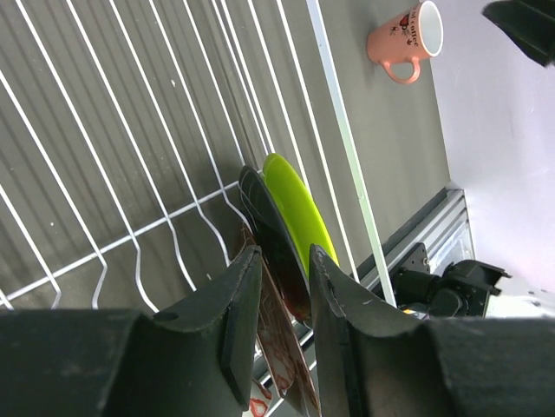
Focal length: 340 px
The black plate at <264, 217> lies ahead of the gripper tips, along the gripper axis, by 7 cm.
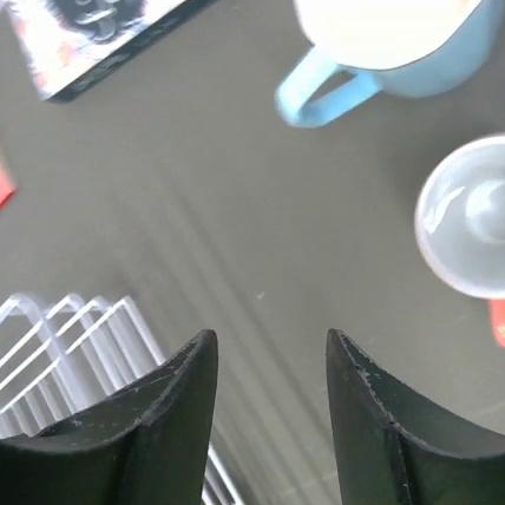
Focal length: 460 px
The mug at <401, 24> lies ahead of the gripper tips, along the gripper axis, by 11 cm.
